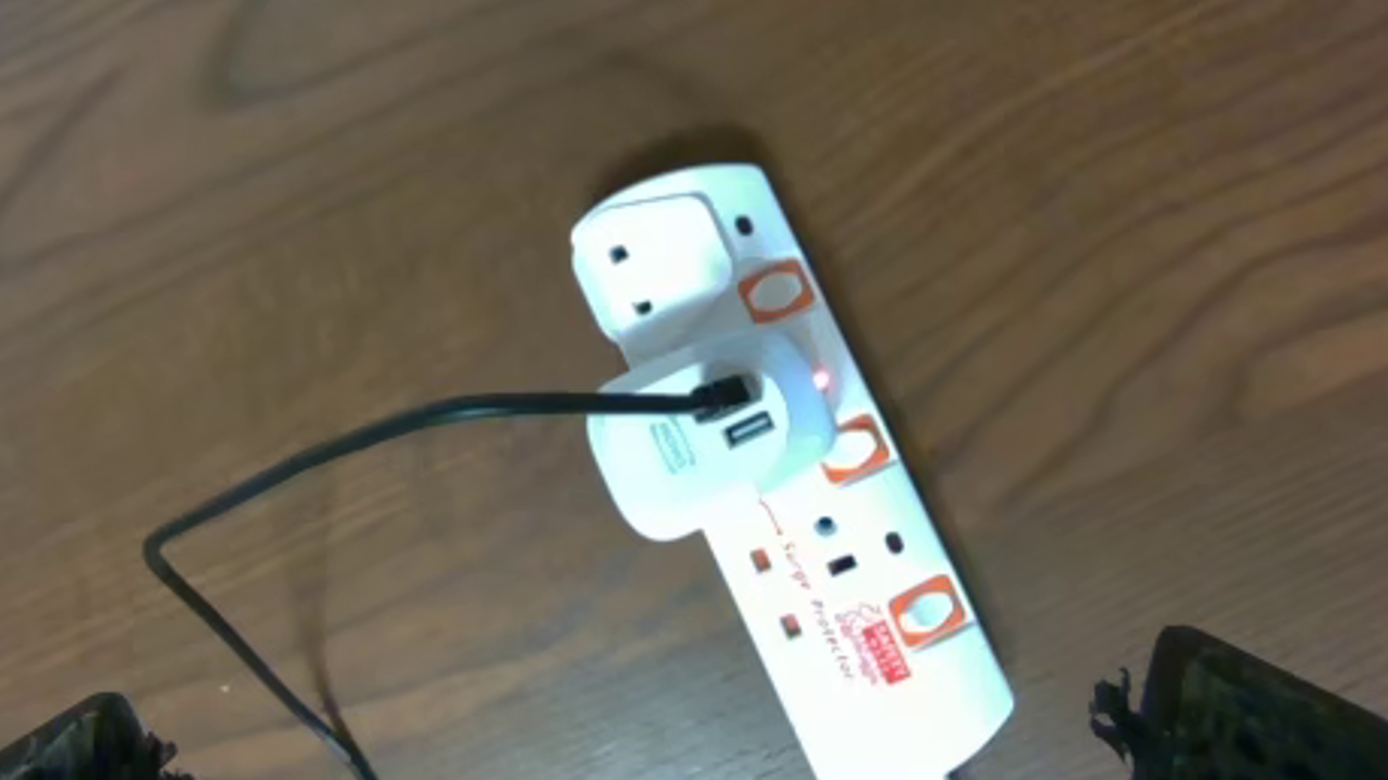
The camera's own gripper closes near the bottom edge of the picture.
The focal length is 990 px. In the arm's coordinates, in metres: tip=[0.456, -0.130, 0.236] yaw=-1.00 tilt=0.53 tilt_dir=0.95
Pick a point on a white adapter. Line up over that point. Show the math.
White adapter: at (793, 494)
Going straight down, the gripper lands at: (761, 536)
Gap right in the image ≈ 0.011 m
Gap up in the image ≈ 0.013 m
Image right, in the arm's axes = (cos(yaw), sin(yaw)) = (cos(-1.00), sin(-1.00)) = (0.540, -0.841)
Image up, in the arm's axes = (-sin(yaw), cos(yaw)) = (0.841, 0.540)
Move = gap right · image right + gap up · image up = 0.011 · (0.540, -0.841) + 0.013 · (0.841, 0.540) = (0.017, -0.002) m
Target = tip + move = (0.456, -0.130) + (0.017, -0.002) = (0.473, -0.132) m
Distance to move = √(0.017² + (-0.002)²) = 0.017 m
Lined up already (within 0.02 m)? 0.017 < 0.02, so yes
